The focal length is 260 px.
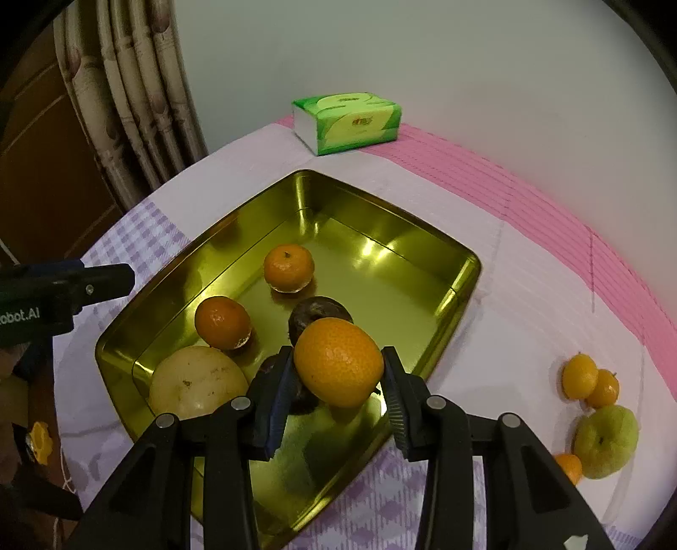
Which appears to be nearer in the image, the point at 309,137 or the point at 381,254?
the point at 381,254

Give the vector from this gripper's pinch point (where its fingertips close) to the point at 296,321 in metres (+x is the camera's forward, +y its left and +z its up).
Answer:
(0.030, 0.026, 0.015)

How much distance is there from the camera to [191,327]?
0.180m

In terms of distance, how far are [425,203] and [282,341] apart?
0.669 ft

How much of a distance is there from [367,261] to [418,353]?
86 mm

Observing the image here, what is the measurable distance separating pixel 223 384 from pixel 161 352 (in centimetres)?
9.0

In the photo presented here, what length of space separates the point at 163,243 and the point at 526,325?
0.361 meters

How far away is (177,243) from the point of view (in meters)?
0.228

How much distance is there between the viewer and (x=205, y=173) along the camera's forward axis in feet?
0.983

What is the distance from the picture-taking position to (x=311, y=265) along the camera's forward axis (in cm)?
18.8

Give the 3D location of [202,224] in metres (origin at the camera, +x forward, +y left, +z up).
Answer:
(0.243, 0.142, 0.066)

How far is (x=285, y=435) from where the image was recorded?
5.58 inches

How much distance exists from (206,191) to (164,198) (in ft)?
0.220

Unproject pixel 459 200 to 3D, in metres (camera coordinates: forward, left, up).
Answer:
(0.267, -0.142, 0.100)

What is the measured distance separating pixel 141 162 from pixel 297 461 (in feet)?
3.411

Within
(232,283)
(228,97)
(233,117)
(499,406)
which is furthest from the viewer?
(233,117)

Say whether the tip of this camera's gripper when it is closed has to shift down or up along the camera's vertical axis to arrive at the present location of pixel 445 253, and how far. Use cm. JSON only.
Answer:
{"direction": "up", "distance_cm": 6.1}

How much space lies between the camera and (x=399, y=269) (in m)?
0.211

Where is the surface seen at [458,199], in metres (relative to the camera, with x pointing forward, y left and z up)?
(0.268, -0.142, 0.102)

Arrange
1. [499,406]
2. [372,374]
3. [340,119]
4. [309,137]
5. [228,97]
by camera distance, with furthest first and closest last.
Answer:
[228,97], [309,137], [340,119], [499,406], [372,374]

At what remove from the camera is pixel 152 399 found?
0.111 metres

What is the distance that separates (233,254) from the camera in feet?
0.676

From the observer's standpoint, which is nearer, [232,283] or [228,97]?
[232,283]

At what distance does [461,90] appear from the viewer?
0.272 meters

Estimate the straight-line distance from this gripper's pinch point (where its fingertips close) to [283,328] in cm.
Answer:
6.7

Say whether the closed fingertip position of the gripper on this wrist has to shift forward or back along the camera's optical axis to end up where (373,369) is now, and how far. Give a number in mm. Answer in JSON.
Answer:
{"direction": "back", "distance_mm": 32}

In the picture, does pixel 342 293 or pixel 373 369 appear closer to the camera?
pixel 373 369
